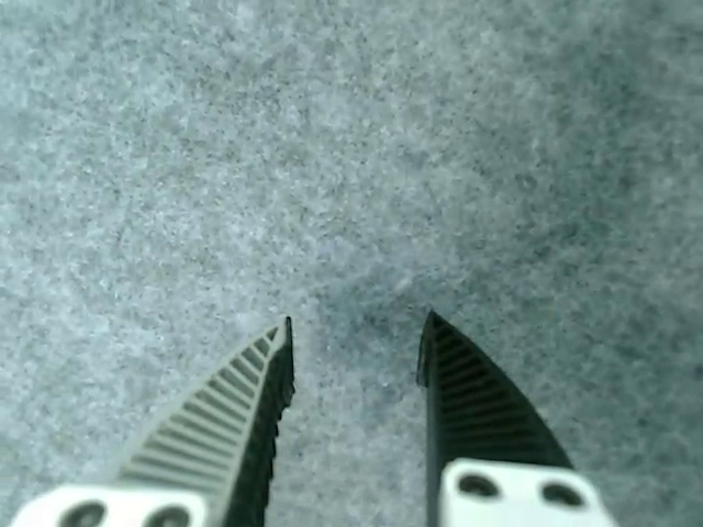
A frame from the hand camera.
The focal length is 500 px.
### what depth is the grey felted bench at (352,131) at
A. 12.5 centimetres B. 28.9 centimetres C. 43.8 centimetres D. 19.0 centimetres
A. 12.5 centimetres

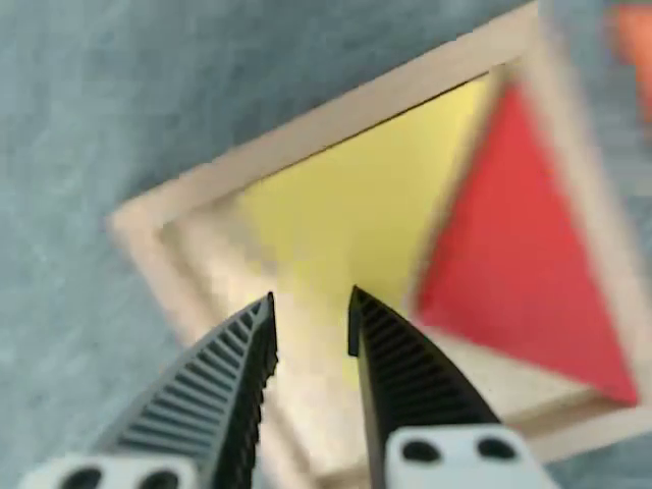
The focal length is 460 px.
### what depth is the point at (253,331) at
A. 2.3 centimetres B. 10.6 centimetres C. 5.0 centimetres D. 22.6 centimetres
B. 10.6 centimetres

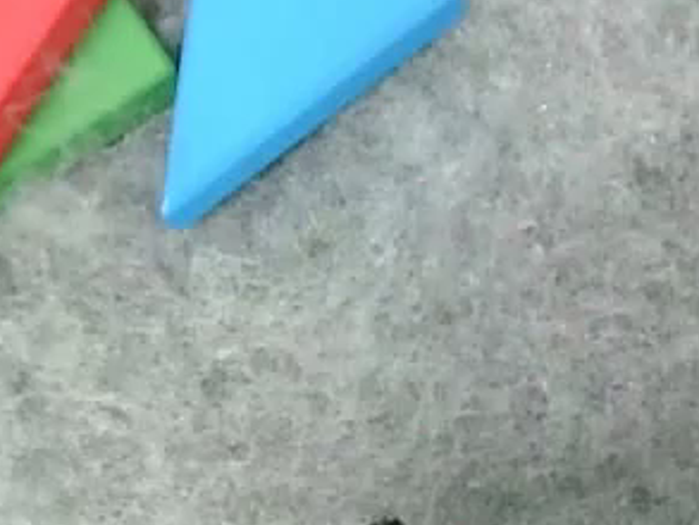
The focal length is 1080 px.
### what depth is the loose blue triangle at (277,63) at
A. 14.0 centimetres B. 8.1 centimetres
A. 14.0 centimetres

